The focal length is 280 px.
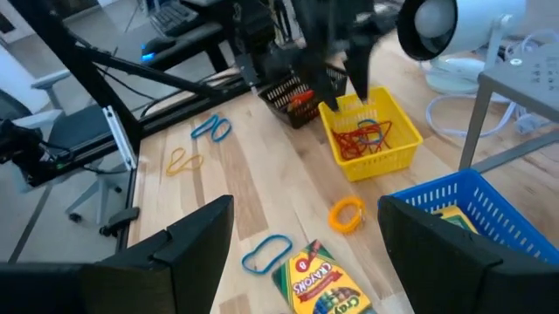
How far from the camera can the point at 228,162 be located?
54.5 centimetres

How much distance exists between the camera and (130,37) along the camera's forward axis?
4.093ft

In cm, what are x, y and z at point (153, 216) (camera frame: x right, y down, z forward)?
(-22.2, 10.4, 49.9)

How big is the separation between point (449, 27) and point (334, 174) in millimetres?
280

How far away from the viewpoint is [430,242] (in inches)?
2.95

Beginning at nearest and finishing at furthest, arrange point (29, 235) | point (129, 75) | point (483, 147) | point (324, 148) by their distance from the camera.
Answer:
point (483, 147)
point (324, 148)
point (129, 75)
point (29, 235)

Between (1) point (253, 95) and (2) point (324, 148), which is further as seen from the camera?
(1) point (253, 95)

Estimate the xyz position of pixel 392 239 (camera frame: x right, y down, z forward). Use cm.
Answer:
(3.8, 2.7, 9.5)

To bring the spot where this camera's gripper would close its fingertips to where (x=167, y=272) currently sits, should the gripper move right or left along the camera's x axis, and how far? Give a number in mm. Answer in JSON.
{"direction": "left", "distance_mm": 33}

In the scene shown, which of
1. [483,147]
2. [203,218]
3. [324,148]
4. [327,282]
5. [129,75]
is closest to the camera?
[203,218]

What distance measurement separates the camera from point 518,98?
0.246 m

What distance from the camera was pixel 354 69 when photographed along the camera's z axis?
387mm

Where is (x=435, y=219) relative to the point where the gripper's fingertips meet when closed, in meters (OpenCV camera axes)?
(0.035, 0.000, -0.027)

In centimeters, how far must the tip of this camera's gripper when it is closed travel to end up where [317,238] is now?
28.2

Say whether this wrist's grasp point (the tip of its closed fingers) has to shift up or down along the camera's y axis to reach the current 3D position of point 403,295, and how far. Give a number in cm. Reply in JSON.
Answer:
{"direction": "down", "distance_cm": 12.7}

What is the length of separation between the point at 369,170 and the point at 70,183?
106.51 inches

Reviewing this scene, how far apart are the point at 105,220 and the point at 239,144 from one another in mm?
1706

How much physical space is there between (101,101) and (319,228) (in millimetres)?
555

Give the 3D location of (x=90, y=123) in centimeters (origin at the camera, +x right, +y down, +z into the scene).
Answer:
(-113.6, -20.6, 169.5)

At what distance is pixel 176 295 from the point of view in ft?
0.205

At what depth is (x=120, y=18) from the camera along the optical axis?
14.094ft

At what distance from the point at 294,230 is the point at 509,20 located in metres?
0.417

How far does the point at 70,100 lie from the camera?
3173 mm

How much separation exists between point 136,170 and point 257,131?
0.281 meters

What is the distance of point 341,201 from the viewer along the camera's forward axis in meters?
0.396

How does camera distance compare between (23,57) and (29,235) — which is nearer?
(29,235)

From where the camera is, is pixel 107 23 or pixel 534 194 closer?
pixel 534 194
